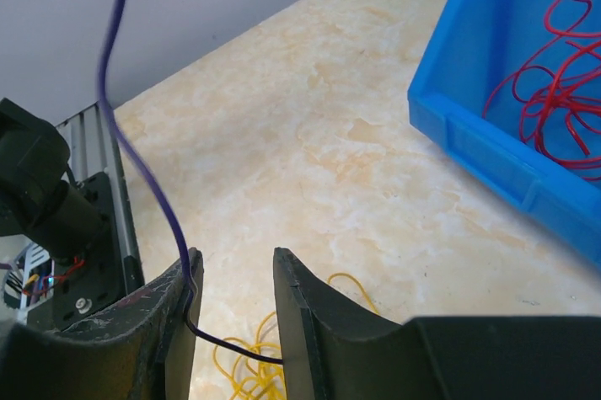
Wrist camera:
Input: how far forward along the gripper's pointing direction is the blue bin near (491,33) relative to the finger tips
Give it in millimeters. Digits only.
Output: 167
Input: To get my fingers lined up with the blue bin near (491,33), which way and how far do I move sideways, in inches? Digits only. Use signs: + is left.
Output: -6.7
